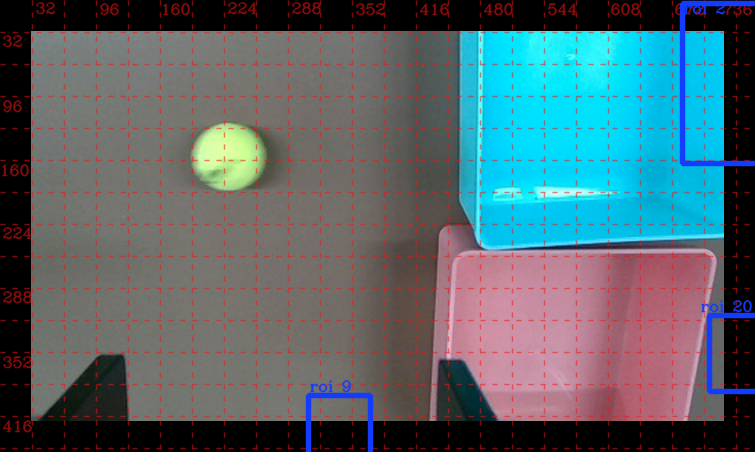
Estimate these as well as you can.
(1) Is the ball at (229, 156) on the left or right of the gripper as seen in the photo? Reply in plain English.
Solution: Should be left.
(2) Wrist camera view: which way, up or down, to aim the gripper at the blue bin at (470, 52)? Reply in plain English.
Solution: Move the hand up.
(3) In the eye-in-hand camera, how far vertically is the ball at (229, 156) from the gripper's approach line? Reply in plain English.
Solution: A correction of 40 mm up.
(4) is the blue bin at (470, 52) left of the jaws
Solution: No
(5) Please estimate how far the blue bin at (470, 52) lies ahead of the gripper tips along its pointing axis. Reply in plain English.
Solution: 321 mm.
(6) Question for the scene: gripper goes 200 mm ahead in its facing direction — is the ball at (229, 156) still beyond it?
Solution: Yes
